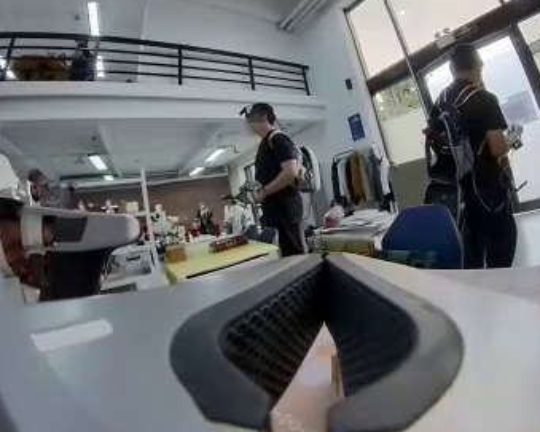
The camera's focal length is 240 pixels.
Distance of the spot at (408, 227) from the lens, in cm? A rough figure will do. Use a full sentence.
The distance from the camera to the spot at (408, 227) is 116 centimeters.

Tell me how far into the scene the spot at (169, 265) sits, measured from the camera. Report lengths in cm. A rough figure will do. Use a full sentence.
In this image, the depth of the spot at (169, 265) is roughly 173 centimeters.

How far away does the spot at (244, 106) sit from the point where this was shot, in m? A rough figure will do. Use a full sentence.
From the viewpoint of this photo, the spot at (244, 106) is 3.59 meters away.

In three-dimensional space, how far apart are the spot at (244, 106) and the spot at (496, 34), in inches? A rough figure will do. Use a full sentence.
The 3D distance between the spot at (244, 106) and the spot at (496, 34) comes to 154 inches.

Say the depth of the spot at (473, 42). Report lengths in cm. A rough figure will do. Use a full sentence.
Measured from the camera, the spot at (473, 42) is 186 centimeters away.

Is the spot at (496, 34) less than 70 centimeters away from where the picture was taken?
No.

